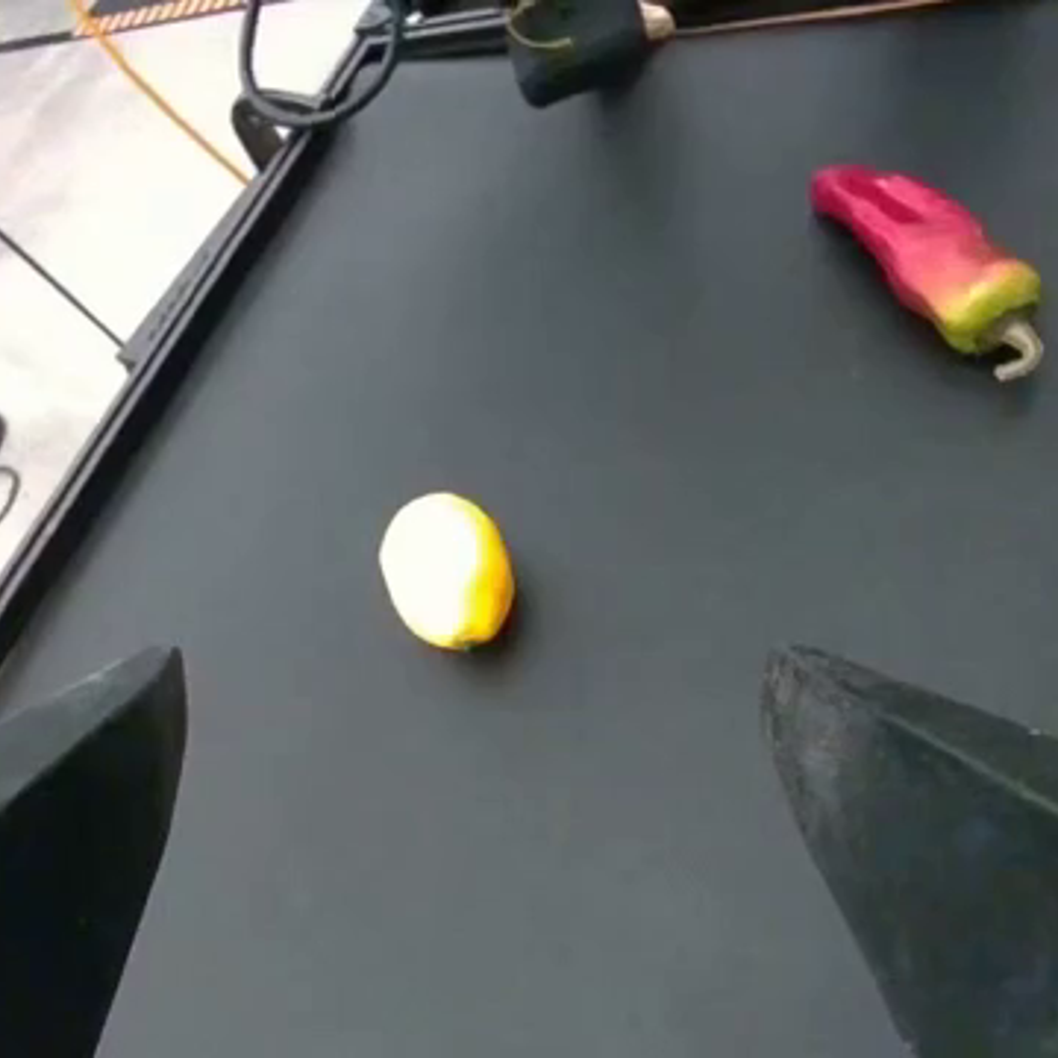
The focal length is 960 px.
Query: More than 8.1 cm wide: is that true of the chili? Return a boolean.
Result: false
